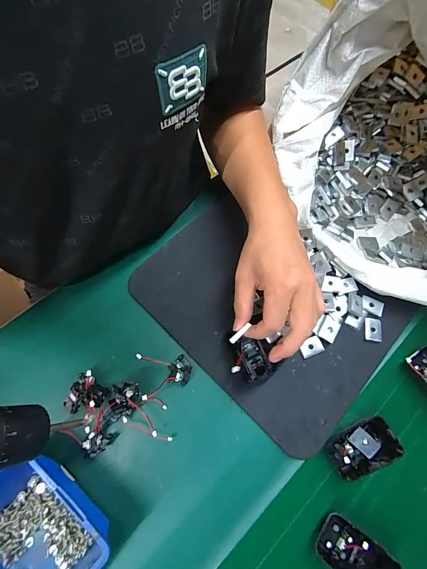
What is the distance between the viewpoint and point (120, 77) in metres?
0.178

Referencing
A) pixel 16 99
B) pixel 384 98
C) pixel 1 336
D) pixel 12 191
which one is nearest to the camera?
pixel 16 99

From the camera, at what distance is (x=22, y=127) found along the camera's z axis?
0.176 m

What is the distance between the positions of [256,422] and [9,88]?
0.349m

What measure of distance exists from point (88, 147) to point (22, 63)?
2.26 inches

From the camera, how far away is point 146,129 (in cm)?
21.2

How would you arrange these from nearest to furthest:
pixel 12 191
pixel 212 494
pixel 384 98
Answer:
pixel 12 191, pixel 212 494, pixel 384 98

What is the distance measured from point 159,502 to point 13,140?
0.341 meters

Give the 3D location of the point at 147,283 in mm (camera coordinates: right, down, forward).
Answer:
(-85, -1, 367)

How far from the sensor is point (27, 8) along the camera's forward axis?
139mm

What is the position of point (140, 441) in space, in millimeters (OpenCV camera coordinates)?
(-79, 171, 309)

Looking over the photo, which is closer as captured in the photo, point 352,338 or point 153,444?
point 153,444

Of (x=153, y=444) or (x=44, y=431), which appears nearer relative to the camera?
(x=44, y=431)

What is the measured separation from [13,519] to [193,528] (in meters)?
0.173

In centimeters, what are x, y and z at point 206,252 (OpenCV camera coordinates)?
(-0.9, -4.4, 38.7)

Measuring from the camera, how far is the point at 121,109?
0.633ft

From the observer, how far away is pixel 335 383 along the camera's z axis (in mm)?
335

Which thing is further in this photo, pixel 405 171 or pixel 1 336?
pixel 405 171

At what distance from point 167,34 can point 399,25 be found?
0.959ft

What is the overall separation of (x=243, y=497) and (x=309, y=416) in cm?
10.9

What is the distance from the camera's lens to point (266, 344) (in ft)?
1.086

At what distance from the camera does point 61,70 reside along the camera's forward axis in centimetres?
16.3

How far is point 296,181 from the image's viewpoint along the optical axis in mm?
369
